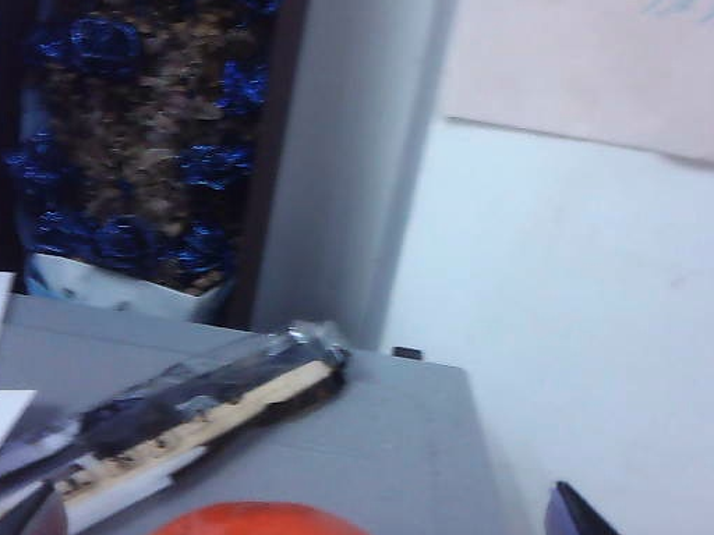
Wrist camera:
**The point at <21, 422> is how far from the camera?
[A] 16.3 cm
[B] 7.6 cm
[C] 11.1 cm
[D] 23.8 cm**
[D] 23.8 cm

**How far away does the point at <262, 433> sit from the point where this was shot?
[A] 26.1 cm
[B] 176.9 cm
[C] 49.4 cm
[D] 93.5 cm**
[A] 26.1 cm

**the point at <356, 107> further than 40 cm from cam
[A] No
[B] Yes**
[B] Yes

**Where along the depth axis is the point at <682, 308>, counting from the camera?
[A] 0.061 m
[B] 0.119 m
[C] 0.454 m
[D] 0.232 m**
[C] 0.454 m

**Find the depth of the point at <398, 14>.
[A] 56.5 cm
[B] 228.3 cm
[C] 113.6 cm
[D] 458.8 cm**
[A] 56.5 cm

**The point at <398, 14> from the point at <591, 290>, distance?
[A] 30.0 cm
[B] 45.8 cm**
[A] 30.0 cm

